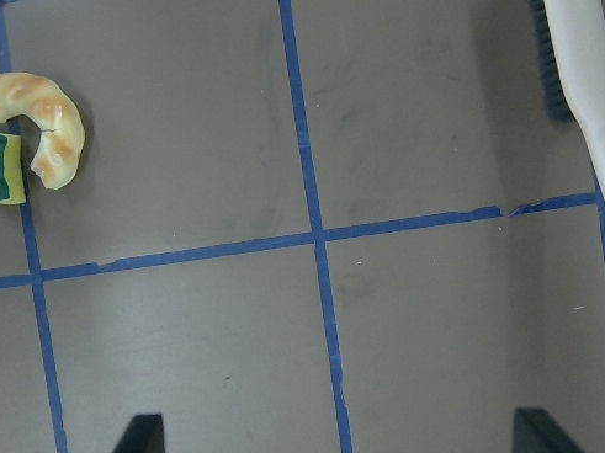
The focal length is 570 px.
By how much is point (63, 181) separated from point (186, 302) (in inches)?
5.61

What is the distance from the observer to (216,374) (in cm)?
49.1

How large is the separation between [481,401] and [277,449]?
0.584 ft

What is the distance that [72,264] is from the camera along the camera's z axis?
489mm

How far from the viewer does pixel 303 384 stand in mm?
490

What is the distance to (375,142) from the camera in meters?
0.476

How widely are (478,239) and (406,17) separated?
0.194 meters

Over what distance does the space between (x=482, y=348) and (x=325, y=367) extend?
0.436 ft

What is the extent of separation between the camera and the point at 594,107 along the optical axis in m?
0.418

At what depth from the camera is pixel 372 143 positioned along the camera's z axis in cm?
47.6

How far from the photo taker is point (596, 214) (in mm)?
476

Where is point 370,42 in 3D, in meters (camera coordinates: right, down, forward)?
(0.056, -0.153, 0.471)

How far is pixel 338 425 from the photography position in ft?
1.612

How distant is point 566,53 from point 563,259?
168mm

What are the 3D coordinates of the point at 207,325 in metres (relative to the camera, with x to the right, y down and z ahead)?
(-0.081, 0.085, 0.489)

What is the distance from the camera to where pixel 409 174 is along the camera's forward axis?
0.477 meters

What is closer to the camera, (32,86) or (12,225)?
(32,86)

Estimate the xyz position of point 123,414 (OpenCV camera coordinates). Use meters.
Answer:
(-0.154, 0.162, 0.495)

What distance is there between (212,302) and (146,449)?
362 mm

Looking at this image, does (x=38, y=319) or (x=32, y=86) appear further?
(x=38, y=319)
